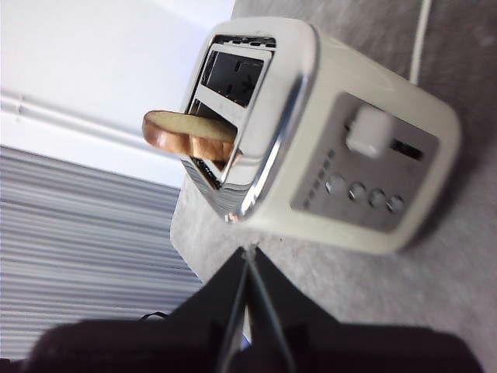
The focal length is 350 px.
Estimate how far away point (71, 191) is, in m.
1.466
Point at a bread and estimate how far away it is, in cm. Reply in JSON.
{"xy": [175, 132], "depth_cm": 28.7}
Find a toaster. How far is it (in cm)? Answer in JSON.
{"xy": [344, 153], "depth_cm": 24.0}
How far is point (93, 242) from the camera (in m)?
1.580
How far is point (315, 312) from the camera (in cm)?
8.5
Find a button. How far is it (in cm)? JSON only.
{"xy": [396, 203], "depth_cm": 27.6}
